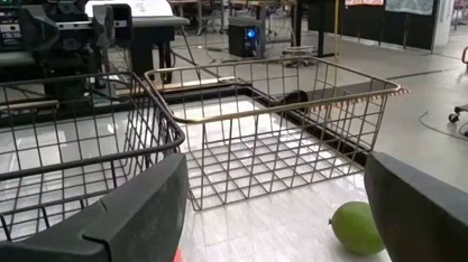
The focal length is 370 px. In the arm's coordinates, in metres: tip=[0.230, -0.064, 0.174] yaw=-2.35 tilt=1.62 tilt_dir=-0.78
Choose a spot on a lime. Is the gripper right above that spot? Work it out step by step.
Lime: pixel (358, 228)
Where the gripper would land: below the picture
Error right in the picture ~ 0.096 m
Error up in the picture ~ 0.183 m
Picture right, in the arm's axes = (cos(yaw), sin(yaw)) = (cos(-2.35), sin(-2.35)) = (-0.703, -0.711)
Picture up, in the arm's axes = (-sin(yaw), cos(yaw)) = (0.711, -0.703)
Move = error right * picture right + error up * picture up = 0.096 * (-0.703, -0.711) + 0.183 * (0.711, -0.703) = (0.063, -0.197) m
Target = tip + move = (0.230, -0.064) + (0.063, -0.197) = (0.293, -0.261) m
Distance to move = sqrt(0.063**2 + (-0.197)**2) = 0.207 m
Lined up (within 0.02 m)? 0.207 >= 0.02, so no
